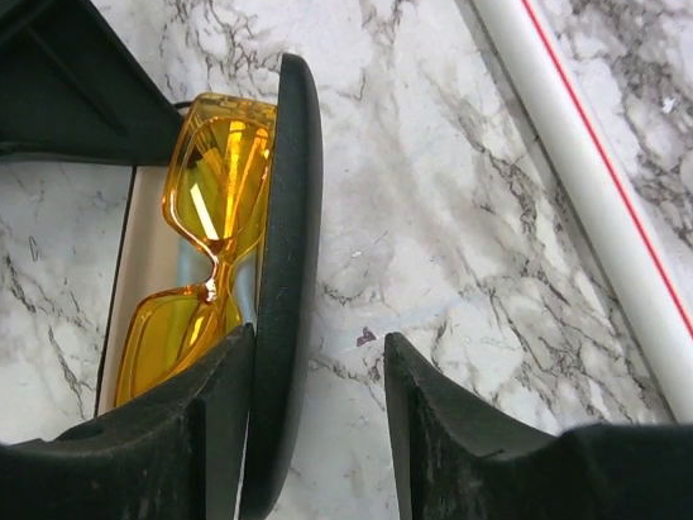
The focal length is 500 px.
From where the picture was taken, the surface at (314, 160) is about 15.6 centimeters away.
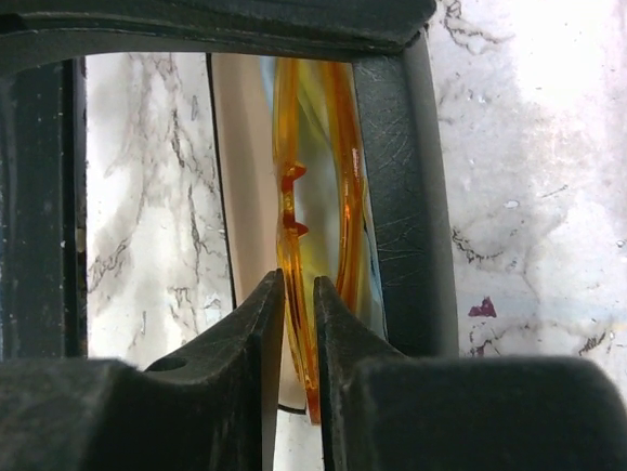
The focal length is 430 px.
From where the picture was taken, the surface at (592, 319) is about 13.9 centimeters away.
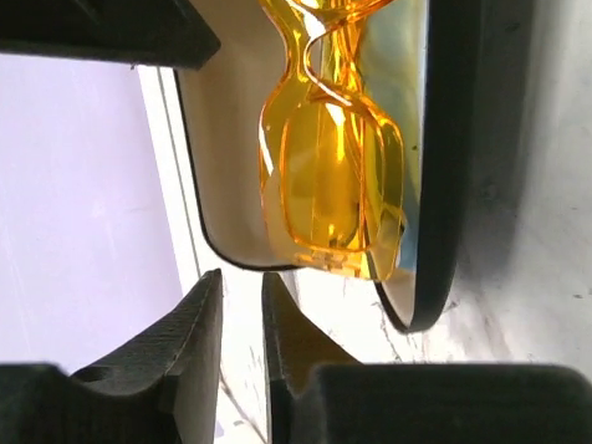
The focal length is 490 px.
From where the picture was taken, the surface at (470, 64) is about 10.8 centimeters away.
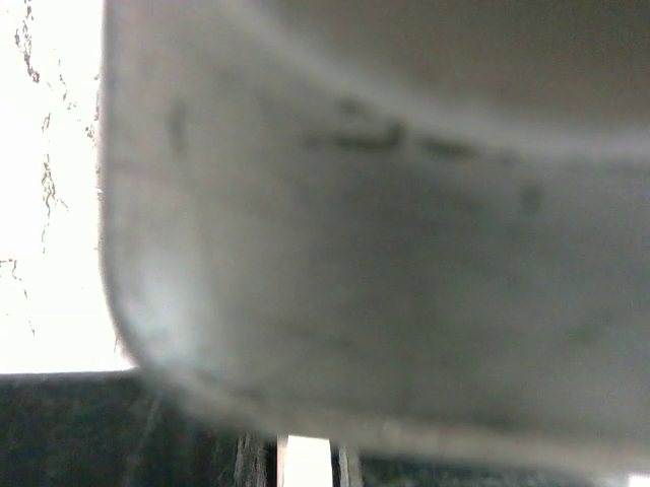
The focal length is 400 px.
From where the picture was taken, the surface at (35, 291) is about 13.5 centimeters away.
